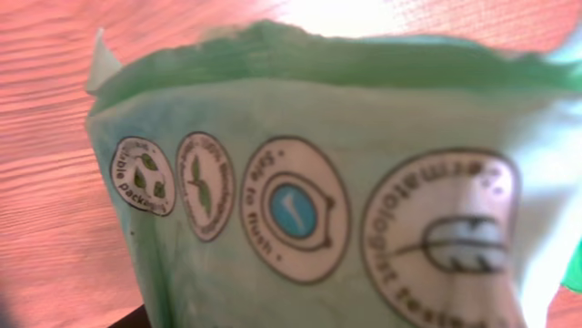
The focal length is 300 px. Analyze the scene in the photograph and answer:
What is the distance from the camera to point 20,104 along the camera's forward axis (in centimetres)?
23.1

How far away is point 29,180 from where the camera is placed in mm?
247

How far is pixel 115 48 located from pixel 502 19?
1.013ft

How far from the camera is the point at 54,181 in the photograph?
0.249 m

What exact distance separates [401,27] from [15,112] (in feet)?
1.030

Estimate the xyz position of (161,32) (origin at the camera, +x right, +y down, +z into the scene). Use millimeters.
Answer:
(-100, -101, 224)

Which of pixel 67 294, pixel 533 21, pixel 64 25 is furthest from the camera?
pixel 67 294

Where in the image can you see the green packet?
(308, 201)

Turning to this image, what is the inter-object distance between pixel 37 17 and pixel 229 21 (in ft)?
0.459

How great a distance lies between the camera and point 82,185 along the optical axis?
252 mm

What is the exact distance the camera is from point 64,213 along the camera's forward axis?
257 millimetres

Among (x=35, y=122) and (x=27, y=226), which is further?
(x=27, y=226)

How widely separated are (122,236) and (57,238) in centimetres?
5.7

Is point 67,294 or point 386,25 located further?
point 67,294

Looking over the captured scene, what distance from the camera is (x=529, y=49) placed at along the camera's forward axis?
0.246m

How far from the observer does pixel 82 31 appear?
22.0 centimetres

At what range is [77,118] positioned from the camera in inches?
9.31

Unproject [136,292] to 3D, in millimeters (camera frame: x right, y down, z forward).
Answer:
(-151, 123, 284)
